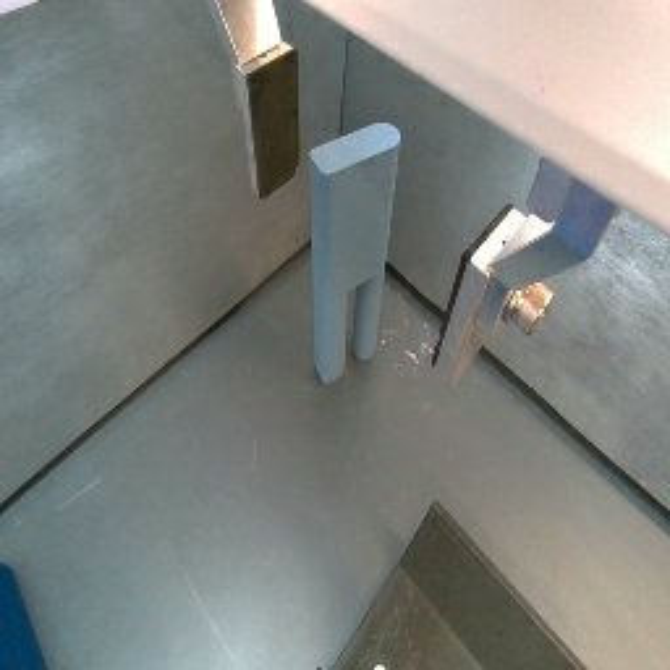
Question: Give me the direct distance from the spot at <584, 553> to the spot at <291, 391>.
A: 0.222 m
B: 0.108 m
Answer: A: 0.222 m

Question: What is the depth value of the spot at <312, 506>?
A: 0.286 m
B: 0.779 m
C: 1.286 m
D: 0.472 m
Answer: A: 0.286 m

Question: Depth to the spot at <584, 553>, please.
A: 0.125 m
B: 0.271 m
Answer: B: 0.271 m

